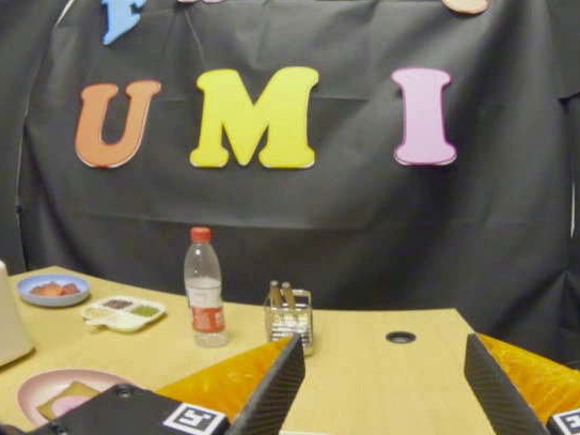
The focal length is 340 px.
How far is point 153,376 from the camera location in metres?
0.426

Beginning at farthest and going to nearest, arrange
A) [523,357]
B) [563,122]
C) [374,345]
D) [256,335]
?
[563,122] → [256,335] → [374,345] → [523,357]

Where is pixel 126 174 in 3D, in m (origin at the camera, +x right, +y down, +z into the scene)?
(-0.520, -0.129, 0.971)

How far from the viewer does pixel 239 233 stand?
92.6 cm

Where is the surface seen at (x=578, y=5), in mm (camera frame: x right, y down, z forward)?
(746, -687, 514)

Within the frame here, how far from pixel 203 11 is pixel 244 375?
3.875 ft

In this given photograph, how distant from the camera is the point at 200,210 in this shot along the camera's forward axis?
943mm

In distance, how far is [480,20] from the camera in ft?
2.486

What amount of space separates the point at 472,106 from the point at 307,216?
22.27 inches

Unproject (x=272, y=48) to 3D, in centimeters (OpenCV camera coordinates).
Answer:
(-8.3, -54.9, 89.3)

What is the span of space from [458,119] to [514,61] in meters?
0.289

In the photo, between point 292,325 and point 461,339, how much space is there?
0.986 ft

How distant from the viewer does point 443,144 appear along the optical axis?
82.2 centimetres

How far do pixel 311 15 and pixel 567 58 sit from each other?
792 mm

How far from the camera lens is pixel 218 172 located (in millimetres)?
937

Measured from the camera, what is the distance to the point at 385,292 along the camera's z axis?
88.8cm

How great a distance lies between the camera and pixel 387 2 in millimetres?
837

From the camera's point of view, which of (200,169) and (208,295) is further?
(200,169)

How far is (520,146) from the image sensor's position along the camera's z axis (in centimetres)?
75.0

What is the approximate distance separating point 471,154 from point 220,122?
0.705 m

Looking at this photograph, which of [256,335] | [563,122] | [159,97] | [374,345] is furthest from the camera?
[159,97]

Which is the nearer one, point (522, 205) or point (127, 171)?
point (522, 205)

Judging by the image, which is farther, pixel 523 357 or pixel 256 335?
pixel 256 335
